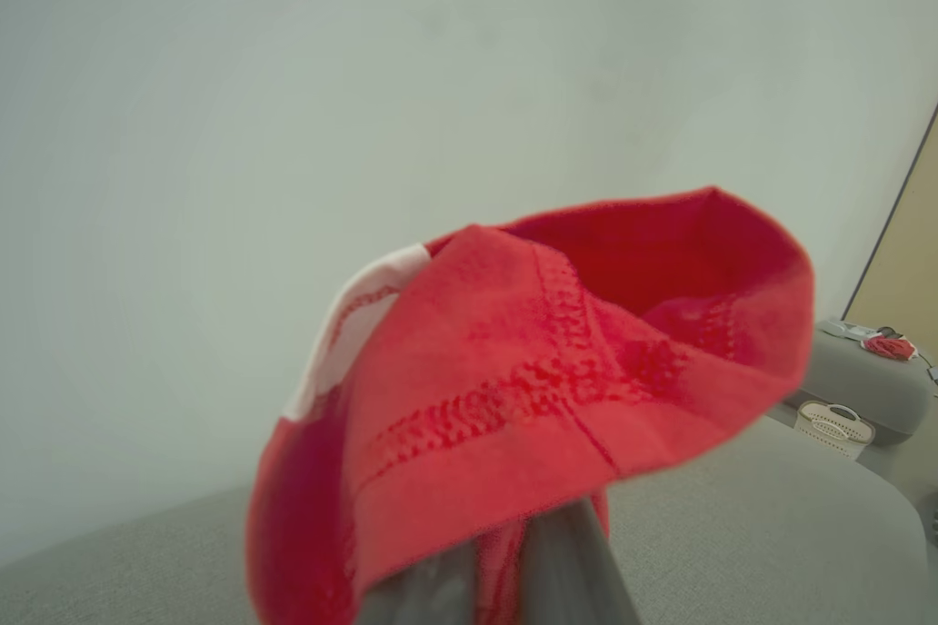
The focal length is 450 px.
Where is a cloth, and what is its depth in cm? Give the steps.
Pixel: (894, 348)
Edges: (861, 343), (917, 351)
Span in the image = √((917 − 861)² + (351 − 343)²) = 57 px
Actual span ≈ 19.4 cm
Depth = focal length × actual span / span in the image = 450 × 19.4 / 57 = 153.2 cm
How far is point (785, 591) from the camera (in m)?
0.40
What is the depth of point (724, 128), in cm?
62.0
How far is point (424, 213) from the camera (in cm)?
42.3
